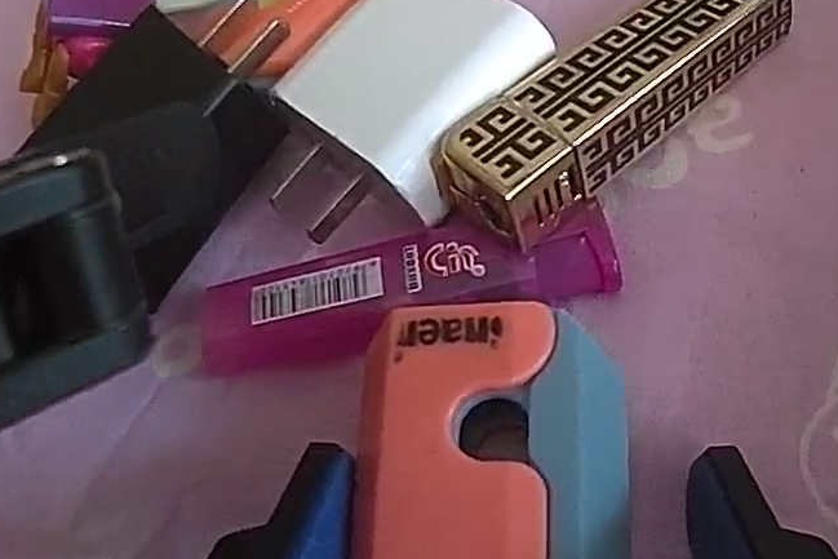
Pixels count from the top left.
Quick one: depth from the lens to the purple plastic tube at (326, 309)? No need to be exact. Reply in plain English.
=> It's roughly 14 centimeters from the lens.
